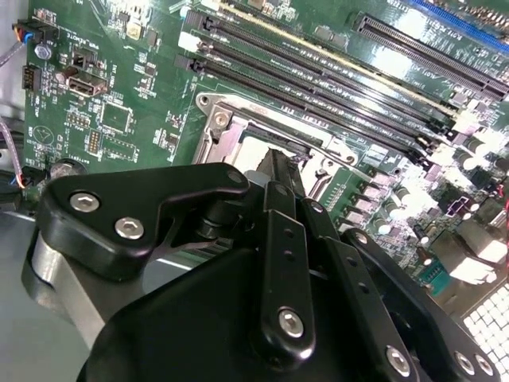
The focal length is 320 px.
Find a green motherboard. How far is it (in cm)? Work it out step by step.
Pixel: (117, 103)
Endpoints: (57, 30), (495, 168)
Span in pixels = sqrt((495 - 57)^2 + (168 - 30)^2) = 459 px
Actual span: about 26.5 cm
Depth = focal length * actual span / span in pixels = 320 * 26.5 / 459 = 18.5 cm
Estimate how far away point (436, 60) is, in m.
0.16
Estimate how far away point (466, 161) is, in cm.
18.5
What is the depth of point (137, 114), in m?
0.18
